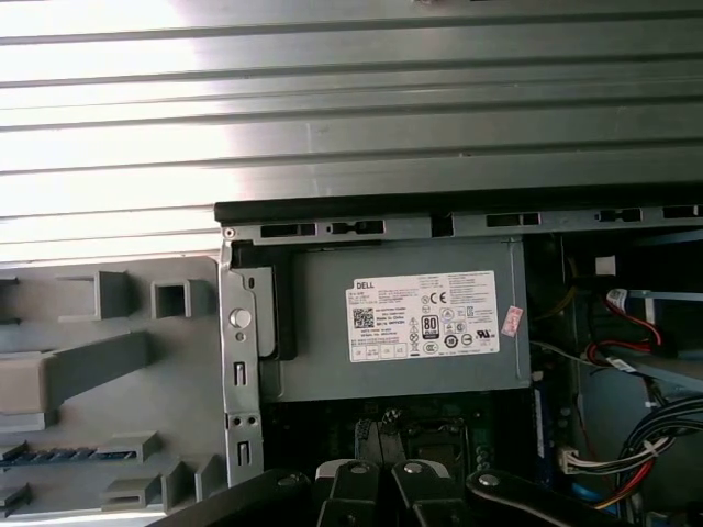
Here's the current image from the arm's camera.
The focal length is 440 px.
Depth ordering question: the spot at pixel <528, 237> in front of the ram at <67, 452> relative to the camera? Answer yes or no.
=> Yes.
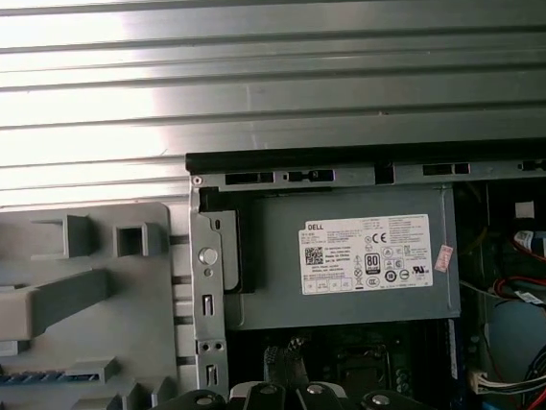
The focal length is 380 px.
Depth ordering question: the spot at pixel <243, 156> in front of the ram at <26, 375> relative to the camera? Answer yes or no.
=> Yes.
